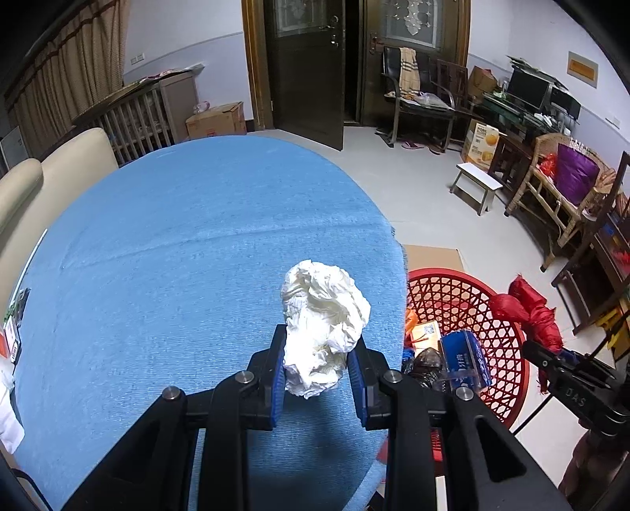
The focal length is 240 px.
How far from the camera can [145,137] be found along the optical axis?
143.9 centimetres

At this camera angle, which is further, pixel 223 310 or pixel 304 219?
pixel 304 219

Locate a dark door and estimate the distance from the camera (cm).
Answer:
(303, 70), 149.8 cm

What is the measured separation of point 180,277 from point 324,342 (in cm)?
20.2

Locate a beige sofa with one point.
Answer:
[47,173]

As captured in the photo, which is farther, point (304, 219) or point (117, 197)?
point (117, 197)

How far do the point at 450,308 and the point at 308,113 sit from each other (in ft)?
6.720

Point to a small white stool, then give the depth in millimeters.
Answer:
(477,186), 1207 millimeters

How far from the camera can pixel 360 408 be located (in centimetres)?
7.3

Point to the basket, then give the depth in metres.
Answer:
(472,307), 0.295 metres

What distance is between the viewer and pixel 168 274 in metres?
0.239

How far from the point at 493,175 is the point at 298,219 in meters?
1.917

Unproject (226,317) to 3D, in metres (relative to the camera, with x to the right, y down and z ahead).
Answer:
(-0.080, 0.043, 0.206)

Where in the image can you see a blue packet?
[466, 360]

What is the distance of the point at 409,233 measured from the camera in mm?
1153

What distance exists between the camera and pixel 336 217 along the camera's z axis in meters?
0.289

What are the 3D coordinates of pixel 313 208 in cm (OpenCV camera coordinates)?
(-0.1, -7.8, 30.2)

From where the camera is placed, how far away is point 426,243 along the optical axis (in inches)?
43.73

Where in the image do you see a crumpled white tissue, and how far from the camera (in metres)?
(323, 322), 0.107 metres

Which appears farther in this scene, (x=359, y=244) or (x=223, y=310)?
(x=359, y=244)

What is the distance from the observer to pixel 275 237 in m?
0.269

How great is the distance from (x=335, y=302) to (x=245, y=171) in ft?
1.136

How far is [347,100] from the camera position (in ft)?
7.216
